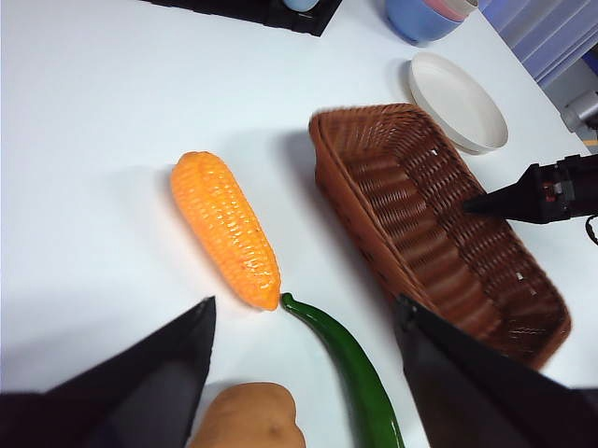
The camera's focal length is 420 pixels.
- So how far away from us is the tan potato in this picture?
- That's 9.1 inches.
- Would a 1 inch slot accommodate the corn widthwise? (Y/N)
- N
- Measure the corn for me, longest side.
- Around 5.3 inches long.
